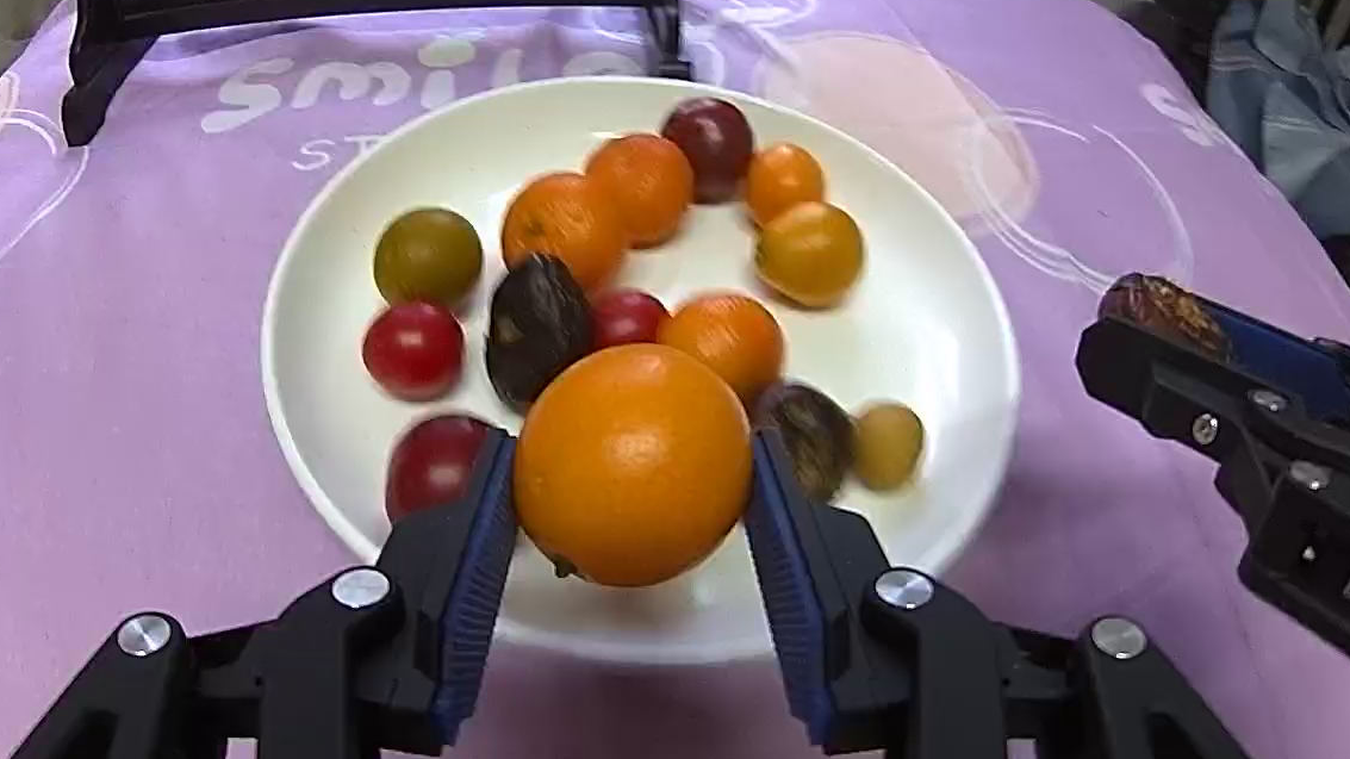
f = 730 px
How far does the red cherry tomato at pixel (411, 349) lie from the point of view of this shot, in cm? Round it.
Close to 22 centimeters.
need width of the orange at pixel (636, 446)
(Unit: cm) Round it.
Looks like 4 centimeters.
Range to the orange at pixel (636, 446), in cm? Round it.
10 centimeters, roughly.
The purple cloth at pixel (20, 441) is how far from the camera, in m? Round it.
Roughly 0.20 meters from the viewpoint.
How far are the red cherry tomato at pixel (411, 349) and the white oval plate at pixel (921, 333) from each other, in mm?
I'd say 184 millimeters.
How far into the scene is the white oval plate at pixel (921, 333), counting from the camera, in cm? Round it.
The white oval plate at pixel (921, 333) sits about 26 centimeters away.
